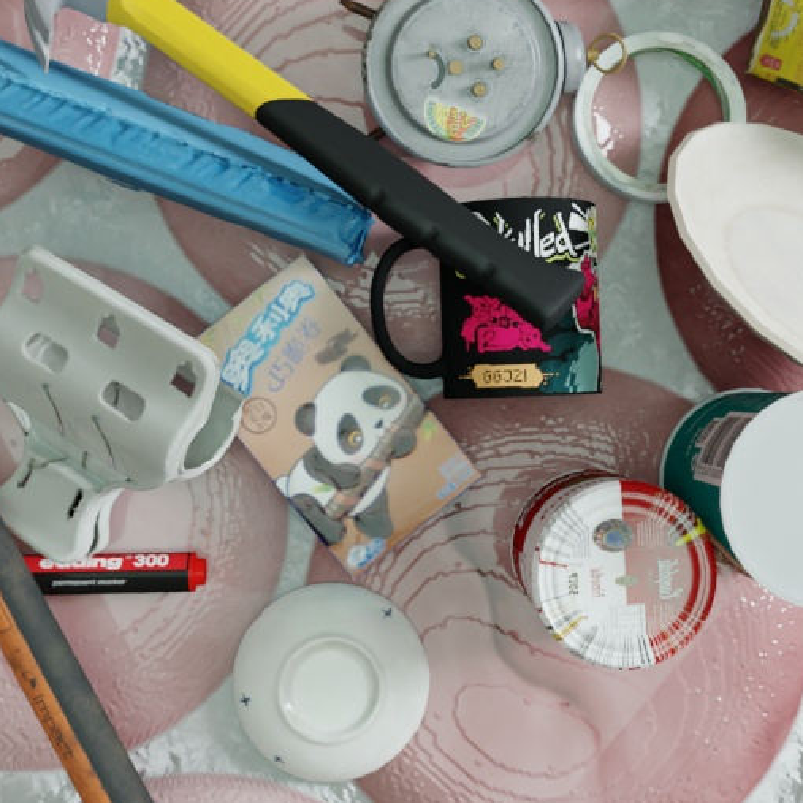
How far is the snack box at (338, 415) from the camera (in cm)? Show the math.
Opposite edges: (238, 304), (418, 528)
True size ≈ 15.1 cm
Size in the image = √((418 - 238)² + (528 - 304)²) = 287 px
Focal length ≈ 1450 px
Depth = focal length × true size / size in the image = 1450 × 15.1 / 287 = 76.3 cm
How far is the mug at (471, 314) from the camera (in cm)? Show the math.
Opposite edges: (368, 297), (600, 297)
True size ≈ 11.9 cm
Size in the image = 600 - 368 = 232 px
Depth = focal length × true size / size in the image = 1450 × 11.9 / 232 = 74.4 cm
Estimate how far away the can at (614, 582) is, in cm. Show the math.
Opposite edges: (513, 564), (718, 564)
True size ≈ 10.2 cm
Size in the image = 718 - 513 = 205 px
Depth = focal length × true size / size in the image = 1450 × 10.2 / 205 = 72.1 cm
